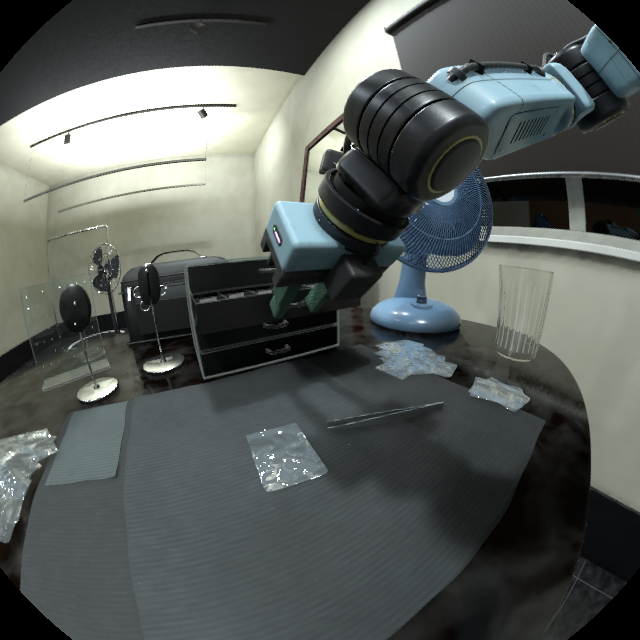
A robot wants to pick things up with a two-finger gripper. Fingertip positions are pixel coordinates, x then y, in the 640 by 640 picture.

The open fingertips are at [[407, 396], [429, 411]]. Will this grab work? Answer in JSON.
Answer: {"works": false, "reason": "off_balance"}

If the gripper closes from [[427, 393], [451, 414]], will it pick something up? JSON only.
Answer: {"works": false, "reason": "off_balance"}

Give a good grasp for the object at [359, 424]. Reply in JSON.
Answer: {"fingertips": [[376, 405], [399, 436]]}

